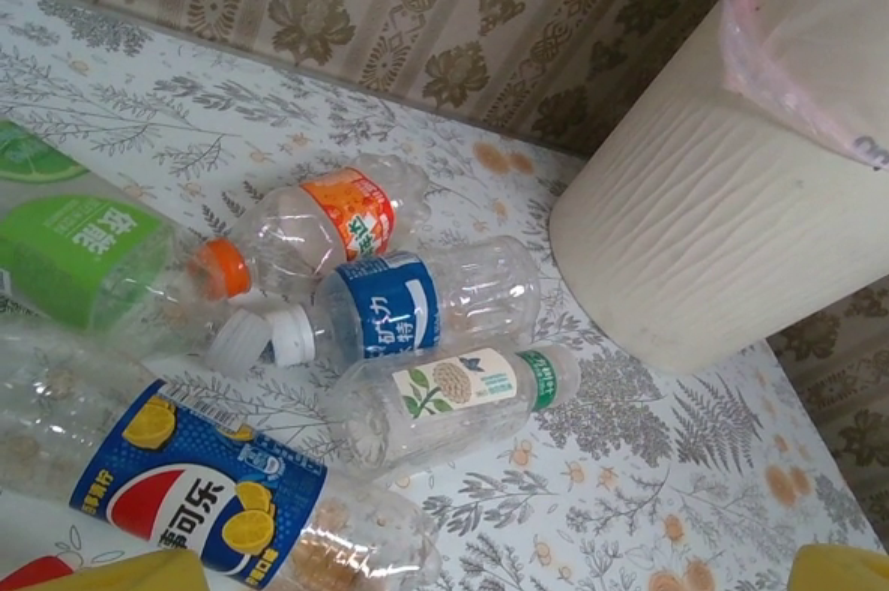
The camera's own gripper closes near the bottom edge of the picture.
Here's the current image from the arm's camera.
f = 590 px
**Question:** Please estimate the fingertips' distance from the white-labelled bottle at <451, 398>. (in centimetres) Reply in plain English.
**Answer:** My estimate: 20.5 cm.

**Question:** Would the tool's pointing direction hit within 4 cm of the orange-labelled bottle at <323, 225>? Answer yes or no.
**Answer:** no

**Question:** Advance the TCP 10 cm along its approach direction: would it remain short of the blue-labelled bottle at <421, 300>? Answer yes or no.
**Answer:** yes

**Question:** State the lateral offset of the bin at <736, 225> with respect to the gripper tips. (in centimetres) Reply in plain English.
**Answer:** It's 16.9 cm right.

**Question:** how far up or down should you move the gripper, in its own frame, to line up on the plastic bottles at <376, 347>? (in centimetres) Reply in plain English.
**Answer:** The TCP, moving up or down in the tool frame to center on the plastic bottles at <376, 347>, needs to go 5.7 cm down.

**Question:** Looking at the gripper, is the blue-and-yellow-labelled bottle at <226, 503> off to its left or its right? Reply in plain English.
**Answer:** Pretty sure it's left.

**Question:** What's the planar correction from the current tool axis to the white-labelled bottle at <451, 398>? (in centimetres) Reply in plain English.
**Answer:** In the gripper's frame, pointing the fingers straight at the white-labelled bottle at <451, 398> calls for a shift of 2.0 cm left and 7.5 cm down.

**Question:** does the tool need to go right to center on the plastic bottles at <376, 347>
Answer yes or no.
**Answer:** no

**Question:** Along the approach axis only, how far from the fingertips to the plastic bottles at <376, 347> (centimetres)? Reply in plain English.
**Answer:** Something like 21.3 cm.

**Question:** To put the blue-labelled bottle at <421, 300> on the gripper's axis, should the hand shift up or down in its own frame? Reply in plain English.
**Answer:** In the end effector's frame, the vertical direction toward the blue-labelled bottle at <421, 300> is down.

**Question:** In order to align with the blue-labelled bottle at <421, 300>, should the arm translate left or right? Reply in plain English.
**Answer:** My answer: left.

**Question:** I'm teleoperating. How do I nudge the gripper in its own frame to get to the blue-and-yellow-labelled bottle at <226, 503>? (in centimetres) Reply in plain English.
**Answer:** Move 9.8 cm left, 6.9 cm down and 10.1 cm forward.

